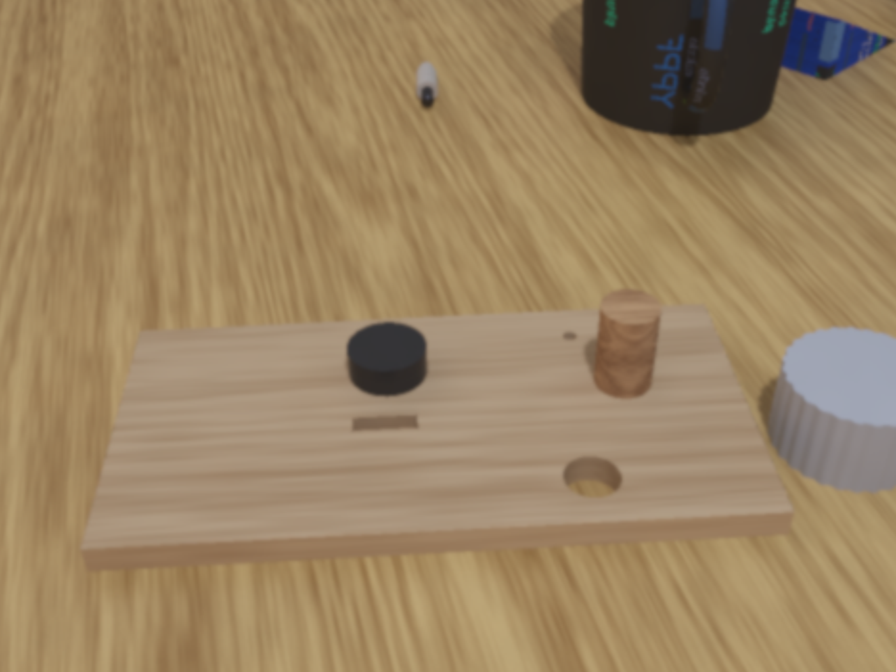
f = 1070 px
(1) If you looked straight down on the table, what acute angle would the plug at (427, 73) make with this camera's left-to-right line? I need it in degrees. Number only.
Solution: 88
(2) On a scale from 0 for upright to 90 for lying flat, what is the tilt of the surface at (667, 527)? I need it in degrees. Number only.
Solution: 2
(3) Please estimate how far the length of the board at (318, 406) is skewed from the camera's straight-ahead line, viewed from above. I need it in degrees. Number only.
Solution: 87
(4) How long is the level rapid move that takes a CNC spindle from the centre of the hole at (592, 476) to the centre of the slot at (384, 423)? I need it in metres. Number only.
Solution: 0.06
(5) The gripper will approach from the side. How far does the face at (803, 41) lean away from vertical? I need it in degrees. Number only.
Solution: 0
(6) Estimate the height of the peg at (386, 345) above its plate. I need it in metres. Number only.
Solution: 0.01
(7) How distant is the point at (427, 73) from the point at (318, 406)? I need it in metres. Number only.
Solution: 0.22
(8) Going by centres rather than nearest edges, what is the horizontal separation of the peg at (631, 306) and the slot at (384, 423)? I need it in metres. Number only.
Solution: 0.07
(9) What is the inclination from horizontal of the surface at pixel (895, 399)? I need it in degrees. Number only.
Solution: 0
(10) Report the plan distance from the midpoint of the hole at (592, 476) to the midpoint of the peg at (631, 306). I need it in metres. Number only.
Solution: 0.04
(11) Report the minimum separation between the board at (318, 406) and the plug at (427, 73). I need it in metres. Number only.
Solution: 0.16
